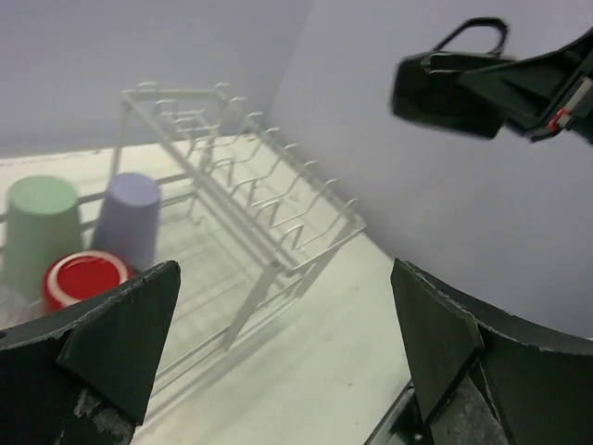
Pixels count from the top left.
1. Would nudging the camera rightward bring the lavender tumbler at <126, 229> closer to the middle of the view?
no
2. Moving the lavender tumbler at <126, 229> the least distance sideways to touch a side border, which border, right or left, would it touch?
left
